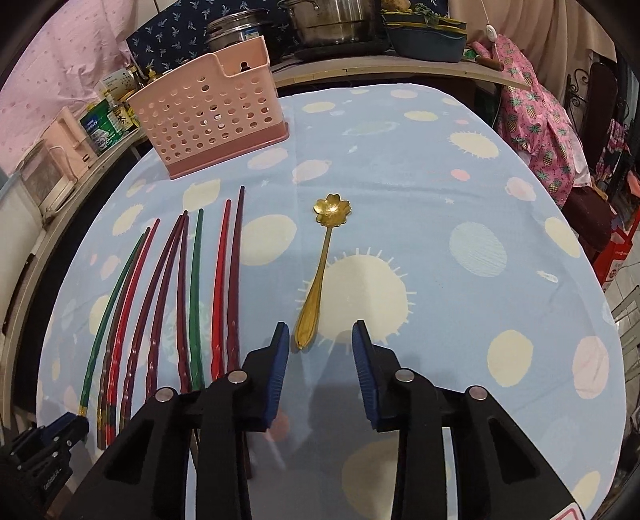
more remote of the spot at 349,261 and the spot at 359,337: The spot at 349,261
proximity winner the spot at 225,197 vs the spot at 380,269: The spot at 380,269
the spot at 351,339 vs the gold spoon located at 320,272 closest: The spot at 351,339
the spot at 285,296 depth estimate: 16 centimeters
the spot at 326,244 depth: 17 centimeters
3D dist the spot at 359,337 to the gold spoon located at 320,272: 7 centimeters
